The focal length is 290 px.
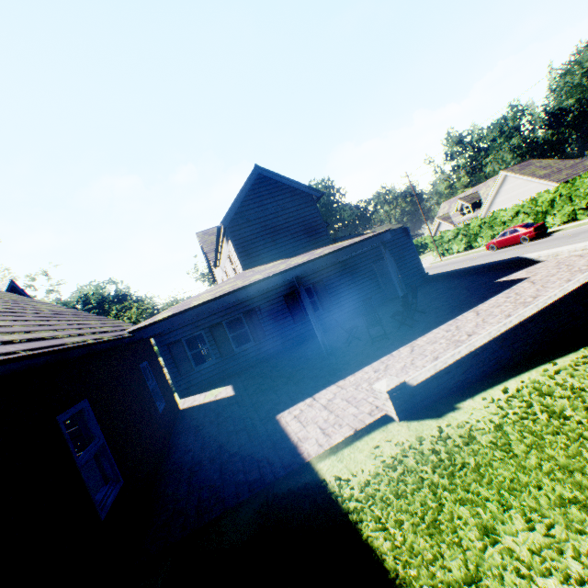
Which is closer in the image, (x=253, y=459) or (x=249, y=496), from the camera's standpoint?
(x=249, y=496)

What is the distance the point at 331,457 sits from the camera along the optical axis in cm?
501

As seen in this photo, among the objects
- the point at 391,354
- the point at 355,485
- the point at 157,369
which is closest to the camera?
the point at 355,485

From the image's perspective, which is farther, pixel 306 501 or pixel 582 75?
pixel 582 75

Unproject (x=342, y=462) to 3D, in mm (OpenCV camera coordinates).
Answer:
(782, 2733, 4766)

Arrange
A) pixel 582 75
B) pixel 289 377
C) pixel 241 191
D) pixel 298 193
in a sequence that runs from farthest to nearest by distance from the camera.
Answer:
pixel 582 75 > pixel 298 193 > pixel 241 191 > pixel 289 377

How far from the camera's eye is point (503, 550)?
8.63ft

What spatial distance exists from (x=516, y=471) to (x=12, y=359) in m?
5.92

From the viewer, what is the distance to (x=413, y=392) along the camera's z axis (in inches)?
216

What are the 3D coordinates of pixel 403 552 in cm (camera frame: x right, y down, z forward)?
(112, 265, 301)

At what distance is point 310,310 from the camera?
10672 mm

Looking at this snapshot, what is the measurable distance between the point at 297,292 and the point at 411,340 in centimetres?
798

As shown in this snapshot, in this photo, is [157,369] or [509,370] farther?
[157,369]

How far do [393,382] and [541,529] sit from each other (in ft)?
9.01

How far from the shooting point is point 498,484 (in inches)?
131

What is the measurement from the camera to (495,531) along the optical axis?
2.83 m

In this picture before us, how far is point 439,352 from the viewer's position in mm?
7105

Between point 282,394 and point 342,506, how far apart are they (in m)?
4.89

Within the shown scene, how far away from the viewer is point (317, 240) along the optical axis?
53.0 feet

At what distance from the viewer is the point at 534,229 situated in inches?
967

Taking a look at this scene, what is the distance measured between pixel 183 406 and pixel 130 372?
492cm

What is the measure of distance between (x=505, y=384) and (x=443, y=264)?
106ft

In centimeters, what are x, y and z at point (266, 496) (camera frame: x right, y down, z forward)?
(-41, 310, 449)
